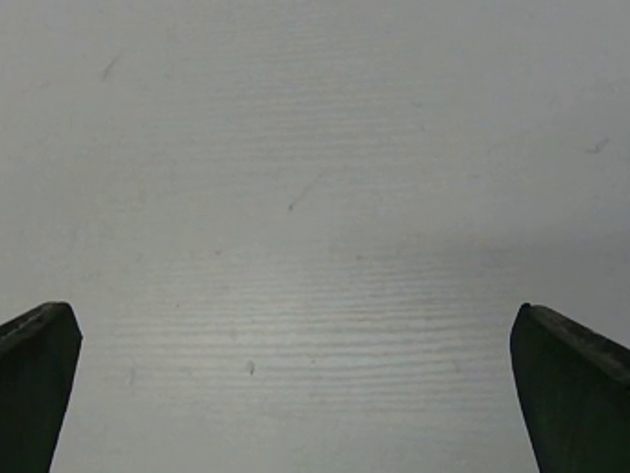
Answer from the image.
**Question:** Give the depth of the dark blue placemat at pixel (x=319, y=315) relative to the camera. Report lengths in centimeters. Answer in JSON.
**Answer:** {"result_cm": null}

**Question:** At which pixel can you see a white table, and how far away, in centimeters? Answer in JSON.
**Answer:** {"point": [351, 54], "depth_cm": 31.4}

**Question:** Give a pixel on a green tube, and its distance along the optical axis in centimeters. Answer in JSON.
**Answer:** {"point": null, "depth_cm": null}

